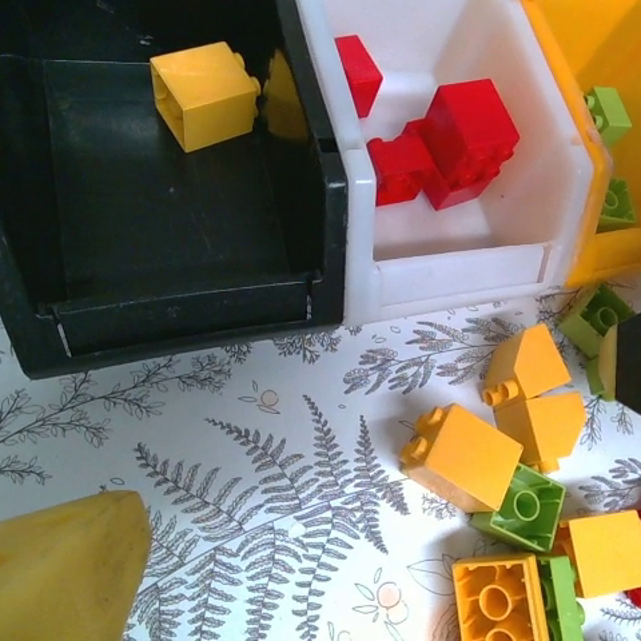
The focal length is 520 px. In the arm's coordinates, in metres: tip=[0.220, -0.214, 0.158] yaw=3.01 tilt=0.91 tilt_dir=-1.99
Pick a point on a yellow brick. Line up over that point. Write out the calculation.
Yellow brick: pixel (458, 457)
Going straight down, the gripper lands at: (288, 531)
Error right in the picture ≈ 0.066 m
Error up in the picture ≈ 0.029 m
Picture right, in the arm's axes = (cos(yaw), sin(yaw)) = (cos(3.01), sin(3.01)) = (-0.991, 0.131)
Picture up, in the arm's axes = (-sin(yaw), cos(yaw)) = (-0.131, -0.991)
Move = error right × picture right + error up × picture up = 0.066 × (-0.991, 0.131) + 0.029 × (-0.131, -0.991) = (-0.069, -0.020) m
Target = tip + move = (0.220, -0.214) + (-0.069, -0.020) = (0.151, -0.234) m
Distance to move = √((-0.069)² + (-0.020)²) = 0.072 m
Lined up already (within 0.02 m)? 0.072 ≥ 0.02, so no
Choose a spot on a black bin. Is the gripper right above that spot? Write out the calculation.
Black bin: pixel (128, 247)
Going straight down, the gripper lands at: (288, 531)
Error right in the picture ≈ -0.081 m
Error up in the picture ≈ 0.120 m
Picture right, in the arm's axes = (cos(yaw), sin(yaw)) = (cos(3.01), sin(3.01)) = (-0.991, 0.131)
Picture up, in the arm's axes = (-sin(yaw), cos(yaw)) = (-0.131, -0.991)
Move = error right × picture right + error up × picture up = -0.081 × (-0.991, 0.131) + 0.120 × (-0.131, -0.991) = (0.065, -0.130) m
Target = tip + move = (0.220, -0.214) + (0.065, -0.130) = (0.285, -0.344) m
Distance to move = √(0.065² + (-0.130)²) = 0.145 m
Lined up (within 0.02 m)? 0.145 ≥ 0.02, so no
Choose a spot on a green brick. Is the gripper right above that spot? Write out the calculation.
Green brick: pixel (526, 520)
Going straight down, the gripper lands at: (288, 531)
Error right in the picture ≈ 0.101 m
Error up in the picture ≈ 0.004 m
Picture right, in the arm's axes = (cos(yaw), sin(yaw)) = (cos(3.01), sin(3.01)) = (-0.991, 0.131)
Picture up, in the arm's axes = (-sin(yaw), cos(yaw)) = (-0.131, -0.991)
Move = error right × picture right + error up × picture up = 0.101 × (-0.991, 0.131) + 0.004 × (-0.131, -0.991) = (-0.101, 0.009) m
Target = tip + move = (0.220, -0.214) + (-0.101, 0.009) = (0.119, -0.205) m
Distance to move = √((-0.101)² + 0.009²) = 0.101 m
Lined up (within 0.02 m)? 0.101 ≥ 0.02, so no
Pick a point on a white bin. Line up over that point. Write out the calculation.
White bin: pixel (512, 221)
Going straight down, the gripper lands at: (288, 531)
Error right in the picture ≈ 0.106 m
Error up in the picture ≈ 0.157 m
Picture right, in the arm's axes = (cos(yaw), sin(yaw)) = (cos(3.01), sin(3.01)) = (-0.991, 0.131)
Picture up, in the arm's axes = (-sin(yaw), cos(yaw)) = (-0.131, -0.991)
Move = error right × picture right + error up × picture up = 0.106 × (-0.991, 0.131) + 0.157 × (-0.131, -0.991) = (-0.126, -0.142) m
Target = tip + move = (0.220, -0.214) + (-0.126, -0.142) = (0.094, -0.356) m
Distance to move = √((-0.126)² + (-0.142)²) = 0.190 m
Lined up already (within 0.02 m)? 0.190 ≥ 0.02, so no
